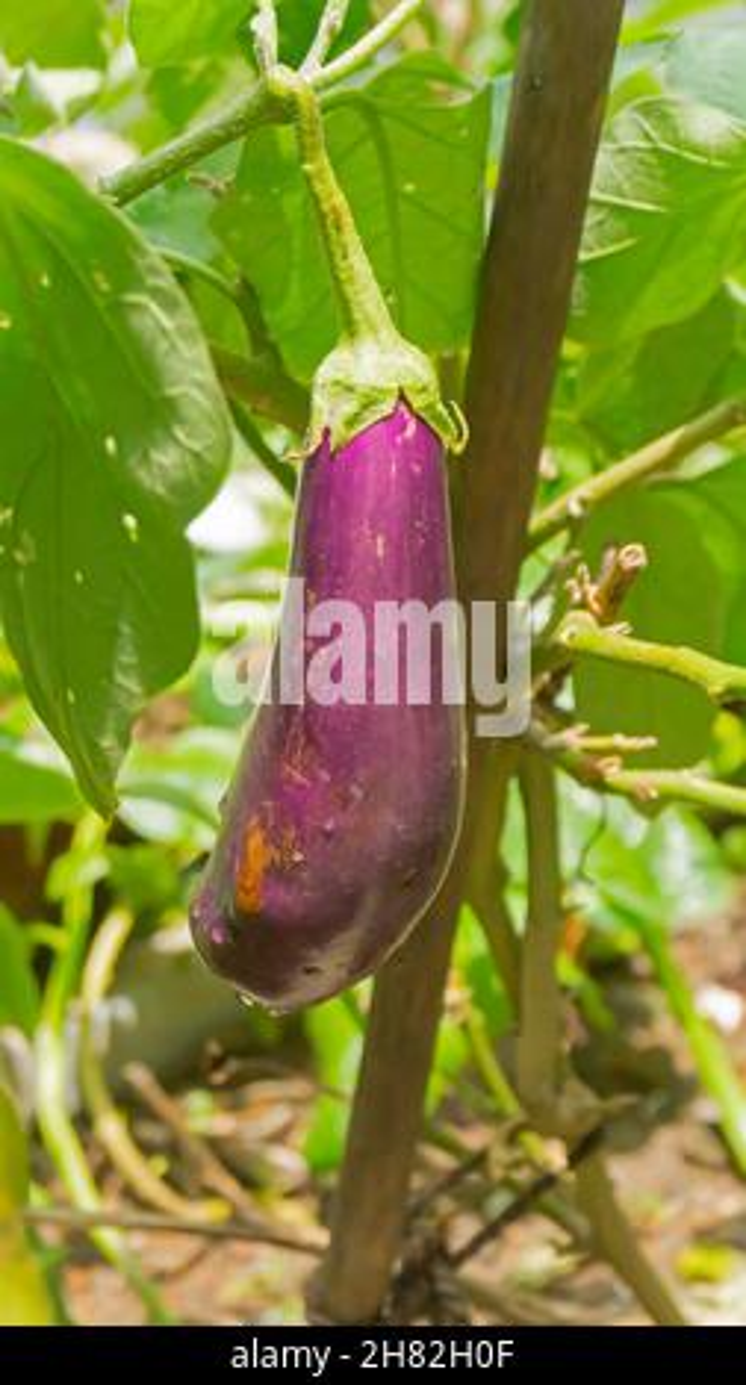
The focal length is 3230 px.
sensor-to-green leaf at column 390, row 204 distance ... 36.7 in
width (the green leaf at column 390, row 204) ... 3.6 in
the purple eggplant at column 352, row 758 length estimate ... 5.8 in
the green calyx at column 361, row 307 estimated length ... 3.9 in
